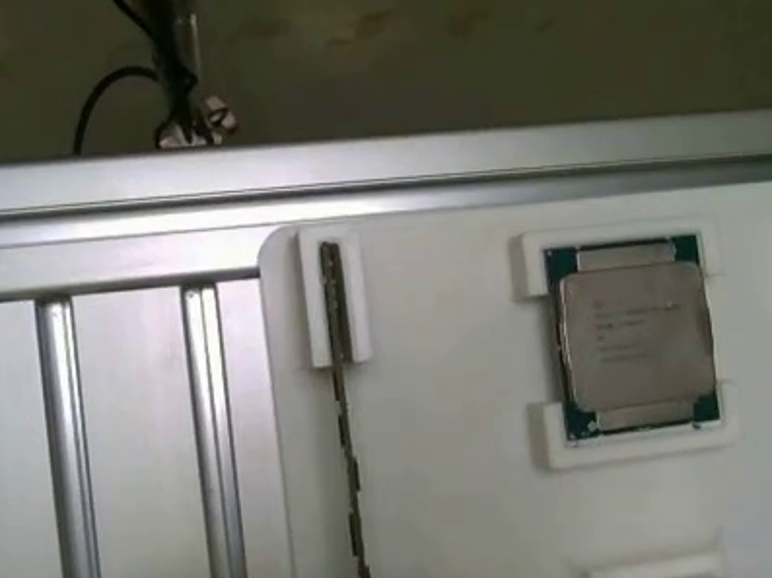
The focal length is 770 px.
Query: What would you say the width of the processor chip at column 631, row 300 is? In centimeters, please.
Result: 4.2 centimeters
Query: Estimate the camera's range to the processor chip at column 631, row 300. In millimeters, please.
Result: 205 millimeters
